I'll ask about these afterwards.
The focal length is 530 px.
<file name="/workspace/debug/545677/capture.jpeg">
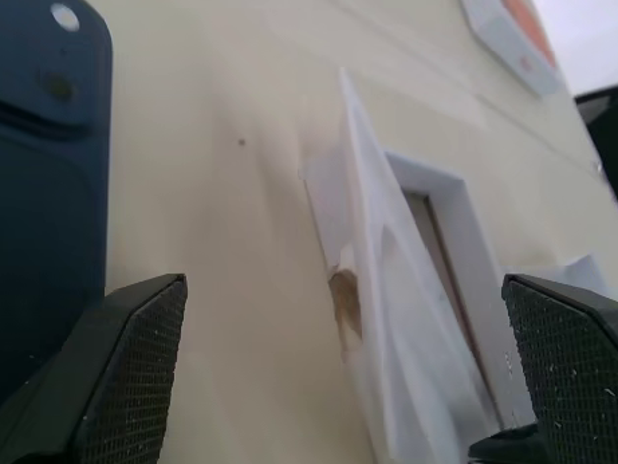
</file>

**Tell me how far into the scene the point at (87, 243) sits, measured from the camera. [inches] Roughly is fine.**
4

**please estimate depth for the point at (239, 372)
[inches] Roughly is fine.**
5

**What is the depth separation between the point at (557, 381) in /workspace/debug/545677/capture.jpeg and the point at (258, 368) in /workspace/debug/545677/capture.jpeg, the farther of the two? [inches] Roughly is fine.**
2

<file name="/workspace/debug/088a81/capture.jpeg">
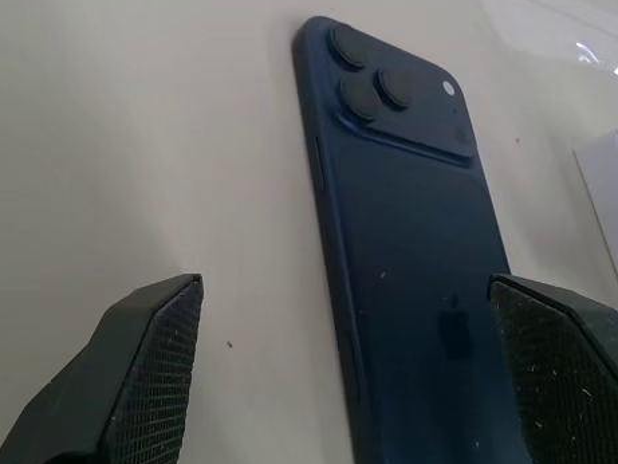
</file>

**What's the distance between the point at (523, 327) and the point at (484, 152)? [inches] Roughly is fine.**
6

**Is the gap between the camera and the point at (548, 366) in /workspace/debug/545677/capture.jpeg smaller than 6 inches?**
Yes.

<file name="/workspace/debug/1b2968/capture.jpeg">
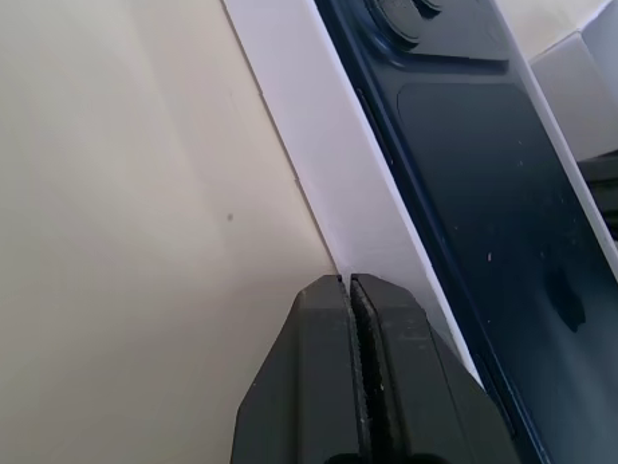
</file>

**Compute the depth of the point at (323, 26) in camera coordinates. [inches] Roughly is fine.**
4

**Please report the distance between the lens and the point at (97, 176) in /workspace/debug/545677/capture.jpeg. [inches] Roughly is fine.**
4

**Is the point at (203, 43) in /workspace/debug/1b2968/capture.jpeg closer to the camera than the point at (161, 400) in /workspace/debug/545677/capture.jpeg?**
No.

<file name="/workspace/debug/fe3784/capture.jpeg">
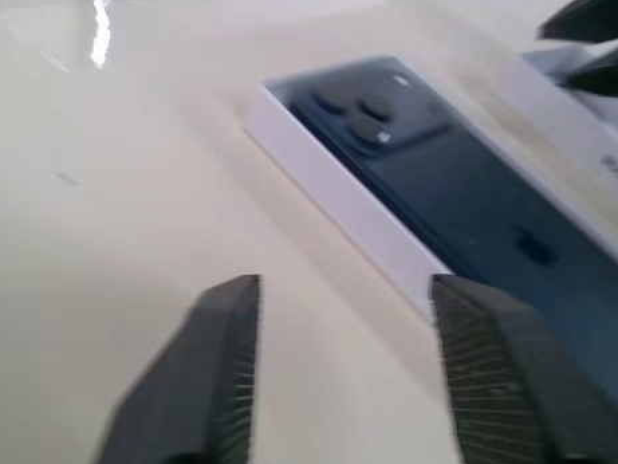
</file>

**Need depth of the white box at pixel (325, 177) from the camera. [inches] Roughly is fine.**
7

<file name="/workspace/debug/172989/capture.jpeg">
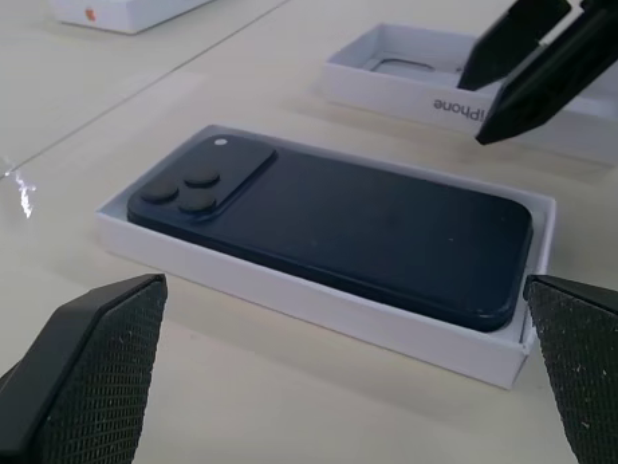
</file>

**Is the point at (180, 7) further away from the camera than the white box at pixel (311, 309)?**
Yes.

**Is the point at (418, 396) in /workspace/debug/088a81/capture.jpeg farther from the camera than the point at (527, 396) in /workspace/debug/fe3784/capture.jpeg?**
Yes.

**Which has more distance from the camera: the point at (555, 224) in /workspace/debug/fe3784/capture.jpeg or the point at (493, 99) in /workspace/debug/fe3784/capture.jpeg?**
point at (493, 99) in /workspace/debug/fe3784/capture.jpeg

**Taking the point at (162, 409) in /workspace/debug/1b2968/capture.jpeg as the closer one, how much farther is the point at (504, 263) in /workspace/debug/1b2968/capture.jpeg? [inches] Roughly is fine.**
1

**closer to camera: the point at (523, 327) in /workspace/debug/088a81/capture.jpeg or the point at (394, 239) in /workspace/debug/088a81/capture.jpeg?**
point at (523, 327) in /workspace/debug/088a81/capture.jpeg

